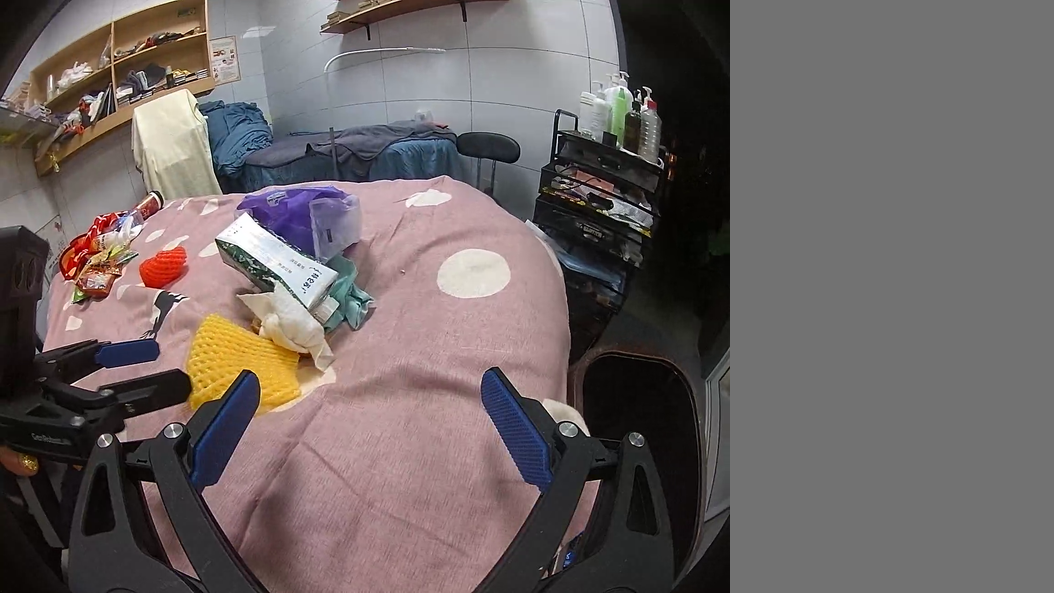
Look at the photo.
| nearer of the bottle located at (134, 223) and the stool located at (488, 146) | bottle |
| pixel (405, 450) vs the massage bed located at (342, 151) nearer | pixel (405, 450) |
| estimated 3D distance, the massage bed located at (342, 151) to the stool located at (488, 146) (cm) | 66.4 |
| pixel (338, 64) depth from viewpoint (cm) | 150.9 |
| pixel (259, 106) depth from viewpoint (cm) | 234.7 |
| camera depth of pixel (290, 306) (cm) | 21.2 |
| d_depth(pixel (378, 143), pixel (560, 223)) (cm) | 34.7 |
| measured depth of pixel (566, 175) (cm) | 54.6 |
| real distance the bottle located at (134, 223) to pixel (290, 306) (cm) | 86.2 |
